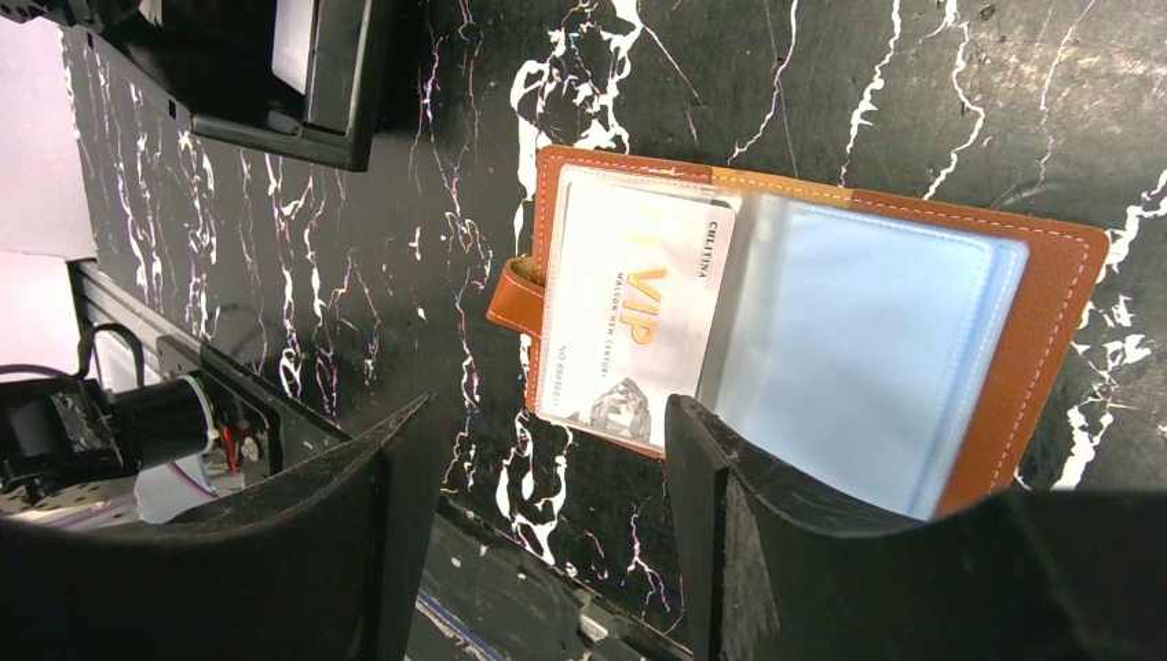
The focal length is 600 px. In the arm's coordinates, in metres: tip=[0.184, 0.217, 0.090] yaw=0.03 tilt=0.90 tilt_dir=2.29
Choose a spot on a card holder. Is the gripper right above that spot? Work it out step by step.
Card holder: pixel (902, 303)
Going straight down, the gripper lands at: (677, 357)
Error right in the picture ≈ 0.064 m
Error up in the picture ≈ 0.023 m
Picture right, in the arm's axes = (cos(yaw), sin(yaw)) = (cos(0.03), sin(0.03)) = (1.000, 0.030)
Picture up, in the arm's axes = (-sin(yaw), cos(yaw)) = (-0.030, 1.000)
Move = error right · picture right + error up · picture up = 0.064 · (1.000, 0.030) + 0.023 · (-0.030, 1.000) = (0.063, 0.025) m
Goal = tip + move = (0.184, 0.217) + (0.063, 0.025) = (0.247, 0.242) m
Distance to move = √(0.063² + 0.025²) = 0.068 m
Lined up (within 0.02 m)? 0.068 ≥ 0.02, so no
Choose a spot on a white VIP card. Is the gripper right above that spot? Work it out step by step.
White VIP card: pixel (637, 241)
Going straight down, the gripper lands at: (677, 357)
Error right in the picture ≈ -0.011 m
Error up in the picture ≈ 0.038 m
Picture right, in the arm's axes = (cos(yaw), sin(yaw)) = (cos(0.03), sin(0.03)) = (1.000, 0.030)
Picture up, in the arm's axes = (-sin(yaw), cos(yaw)) = (-0.030, 1.000)
Move = error right · picture right + error up · picture up = -0.011 · (1.000, 0.030) + 0.038 · (-0.030, 1.000) = (-0.012, 0.038) m
Goal = tip + move = (0.184, 0.217) + (-0.012, 0.038) = (0.172, 0.255) m
Distance to move = √((-0.012)² + 0.038²) = 0.040 m
Lined up (within 0.02 m)? 0.040 ≥ 0.02, so no
